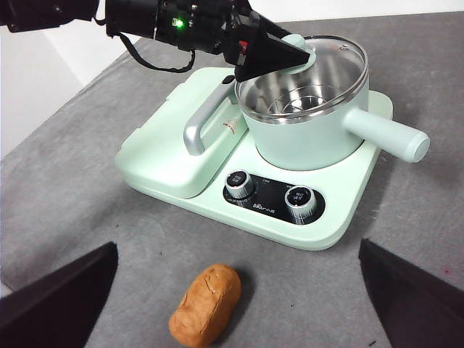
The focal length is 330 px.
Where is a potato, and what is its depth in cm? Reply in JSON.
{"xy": [206, 304], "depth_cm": 34.4}
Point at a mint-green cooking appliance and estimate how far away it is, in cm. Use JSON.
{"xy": [217, 192], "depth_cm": 42.9}
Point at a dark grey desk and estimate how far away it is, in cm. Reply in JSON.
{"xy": [87, 188], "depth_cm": 61.9}
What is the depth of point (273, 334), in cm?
34.8
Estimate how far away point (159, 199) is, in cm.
49.1
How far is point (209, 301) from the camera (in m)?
0.345
